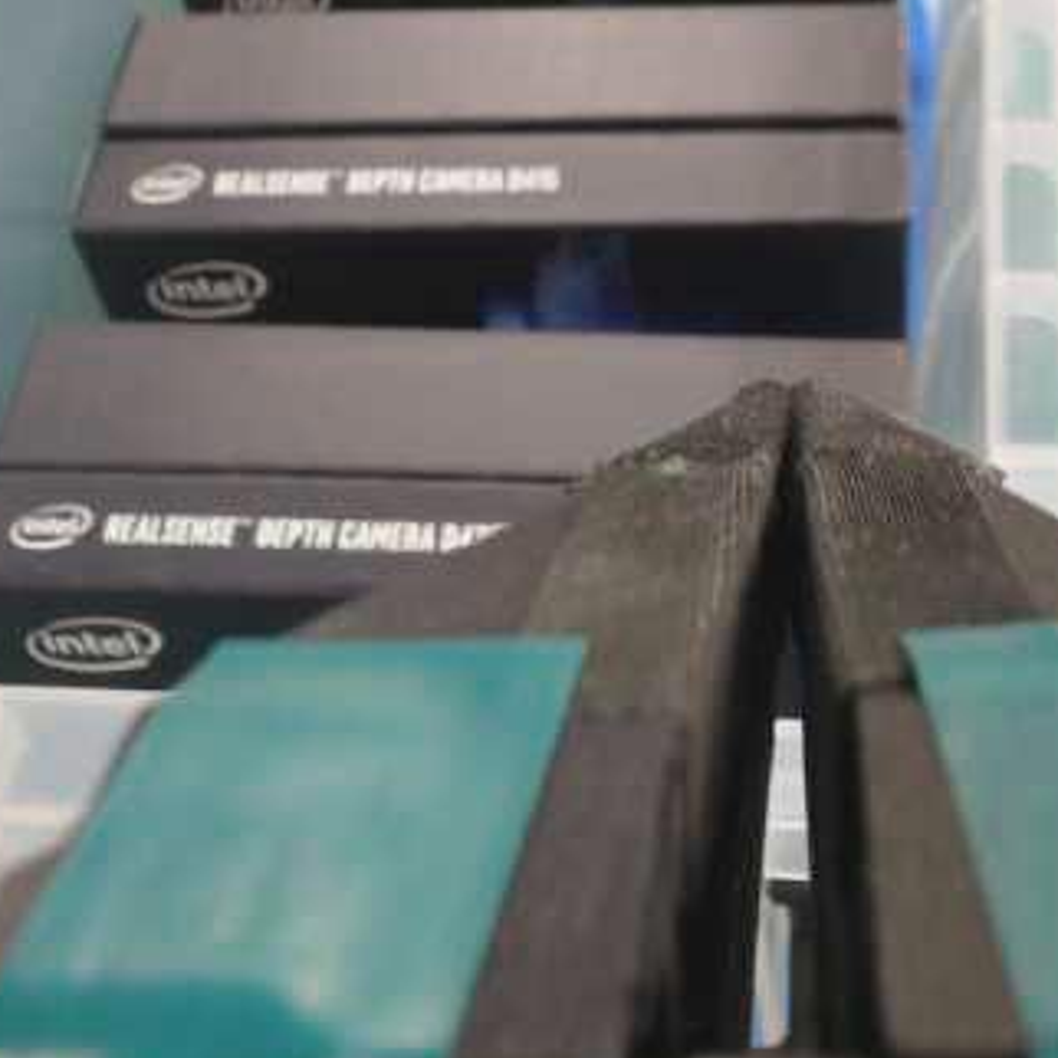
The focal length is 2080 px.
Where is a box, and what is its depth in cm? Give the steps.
Location: (665, 169)
Edges: (90, 170), (905, 170)
Apparent span = 905 − 90 = 815 px
Real span ≈ 14.2 cm
Depth = focal length × real span / apparent span = 2080 × 14.2 / 815 = 36.2 cm
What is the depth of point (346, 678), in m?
0.087
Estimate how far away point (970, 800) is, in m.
0.079
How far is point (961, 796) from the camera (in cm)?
8.0
